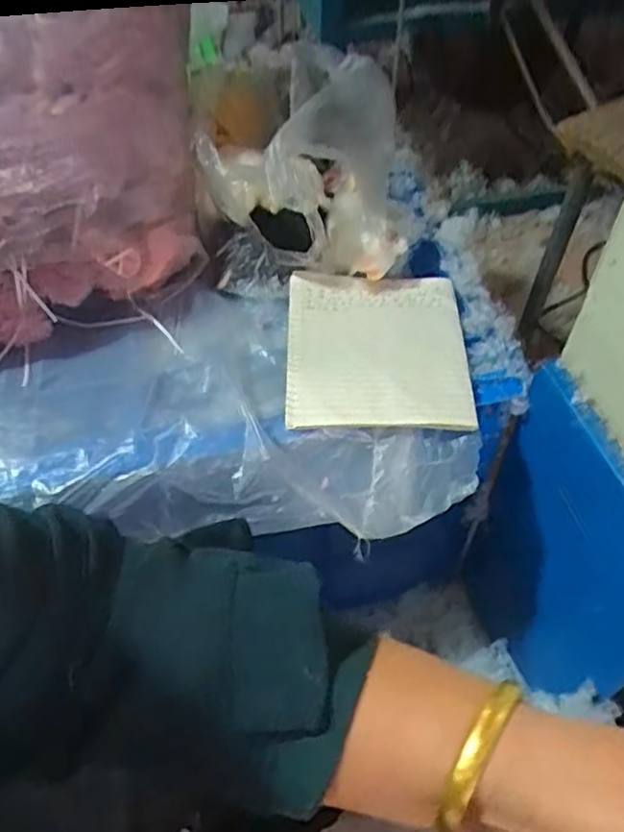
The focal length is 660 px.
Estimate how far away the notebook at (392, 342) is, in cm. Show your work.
Edges: (287, 351), (466, 351)
Actual size ~ 17.3 cm
Apparent size = 466 - 287 = 179 px
Distance = focal length * actual size / apparent size = 660 * 17.3 / 179 = 63.8 cm
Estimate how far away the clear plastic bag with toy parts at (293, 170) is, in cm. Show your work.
Edges: (283, 50), (283, 297)
Actual size ~ 28.0 cm
Apparent size = 297 - 50 = 247 px
Distance = focal length * actual size / apparent size = 660 * 28.0 / 247 = 74.8 cm
